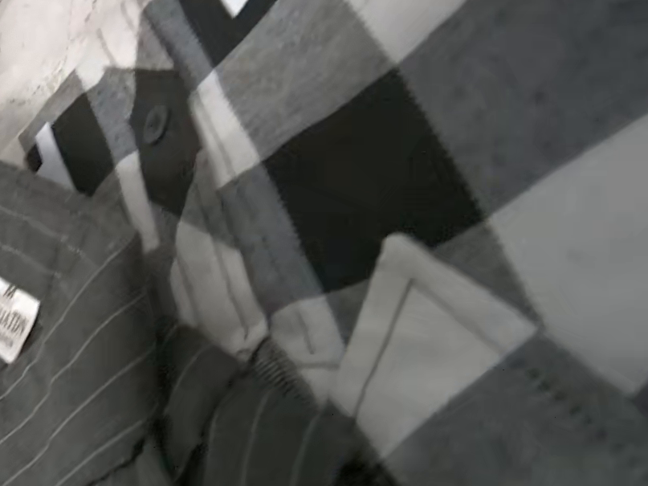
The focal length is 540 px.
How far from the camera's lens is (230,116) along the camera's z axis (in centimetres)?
15.2

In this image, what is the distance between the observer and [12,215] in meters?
0.16

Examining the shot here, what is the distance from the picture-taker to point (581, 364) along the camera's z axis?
0.355 feet

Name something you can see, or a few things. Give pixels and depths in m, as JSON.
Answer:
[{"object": "checked garment", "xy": [571, 220], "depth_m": 0.112}]

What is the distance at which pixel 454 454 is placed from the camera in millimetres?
114

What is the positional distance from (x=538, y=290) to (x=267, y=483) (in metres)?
0.06

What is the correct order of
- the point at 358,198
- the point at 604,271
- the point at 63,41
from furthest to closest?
the point at 63,41 → the point at 358,198 → the point at 604,271

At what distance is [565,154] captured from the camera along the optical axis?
0.373 ft

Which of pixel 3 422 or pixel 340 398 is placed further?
pixel 3 422

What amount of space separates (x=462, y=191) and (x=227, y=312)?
0.200 feet

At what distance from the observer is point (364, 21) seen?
134mm

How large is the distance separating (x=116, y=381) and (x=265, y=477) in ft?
0.15

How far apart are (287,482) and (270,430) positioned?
1.0cm

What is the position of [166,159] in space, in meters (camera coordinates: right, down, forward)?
(-0.047, -0.024, 0.157)

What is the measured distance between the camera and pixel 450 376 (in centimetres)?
11.7

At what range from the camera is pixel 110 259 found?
13.6cm

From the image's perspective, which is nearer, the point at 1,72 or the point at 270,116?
the point at 270,116

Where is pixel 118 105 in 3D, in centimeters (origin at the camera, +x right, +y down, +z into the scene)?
(-6.9, -4.4, 17.3)
